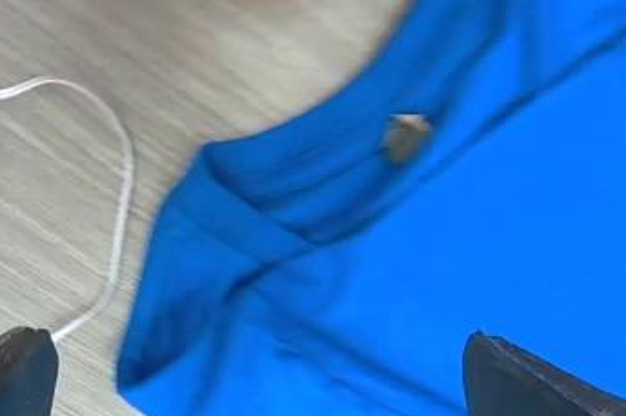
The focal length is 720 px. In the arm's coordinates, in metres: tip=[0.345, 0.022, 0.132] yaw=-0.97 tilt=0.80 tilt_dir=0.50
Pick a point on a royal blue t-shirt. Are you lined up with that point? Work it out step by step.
Royal blue t-shirt: at (623, 51)
Going straight down, the gripper lands at: (230, 289)
Offset right in the picture ≈ 0.147 m
Offset up in the picture ≈ 0.089 m
Picture right, in the arm's axes = (cos(yaw), sin(yaw)) = (cos(-0.97), sin(-0.97)) = (0.565, -0.825)
Picture up, in the arm's axes = (-sin(yaw), cos(yaw)) = (0.825, 0.565)
Move = offset right × picture right + offset up × picture up = 0.147 × (0.565, -0.825) + 0.089 × (0.825, 0.565) = (0.156, -0.071) m
Goal = tip + move = (0.345, 0.022) + (0.156, -0.071) = (0.501, -0.049) m
Distance to move = √(0.156² + (-0.071)²) = 0.171 m
Lined up (within 0.02 m)? 0.171 ≥ 0.02, so no
